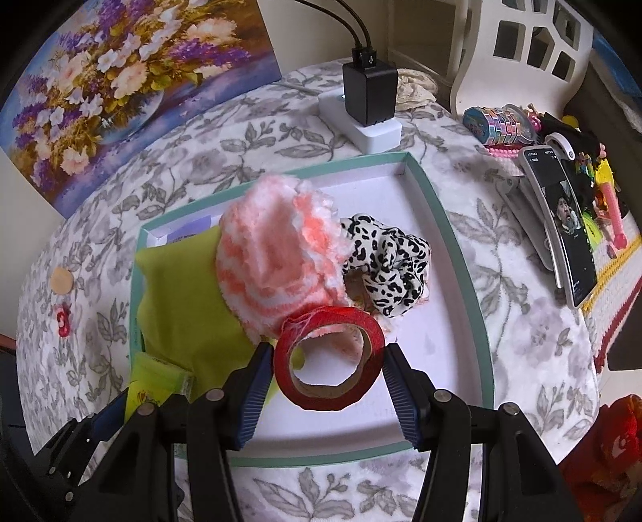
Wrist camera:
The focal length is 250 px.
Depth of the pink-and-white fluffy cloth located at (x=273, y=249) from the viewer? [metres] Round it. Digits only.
0.13
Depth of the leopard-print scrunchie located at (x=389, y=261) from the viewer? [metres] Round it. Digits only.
0.13
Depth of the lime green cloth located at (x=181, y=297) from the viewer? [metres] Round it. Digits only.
0.14
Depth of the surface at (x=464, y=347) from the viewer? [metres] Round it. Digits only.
0.16
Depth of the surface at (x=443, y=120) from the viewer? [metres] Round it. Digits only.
0.25
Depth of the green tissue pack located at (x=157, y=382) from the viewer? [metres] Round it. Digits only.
0.12
